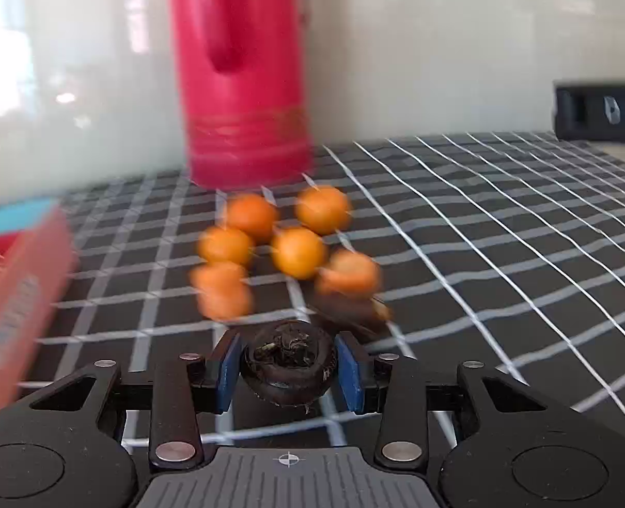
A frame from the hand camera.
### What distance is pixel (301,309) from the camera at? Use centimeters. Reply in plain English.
The estimated depth of pixel (301,309) from the camera is 21.7 centimetres.

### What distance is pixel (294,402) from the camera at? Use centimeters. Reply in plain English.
The estimated depth of pixel (294,402) from the camera is 12.0 centimetres.

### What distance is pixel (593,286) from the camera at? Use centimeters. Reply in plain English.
The estimated depth of pixel (593,286) from the camera is 21.1 centimetres.

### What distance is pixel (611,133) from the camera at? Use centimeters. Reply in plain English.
The estimated depth of pixel (611,133) from the camera is 8.0 centimetres.

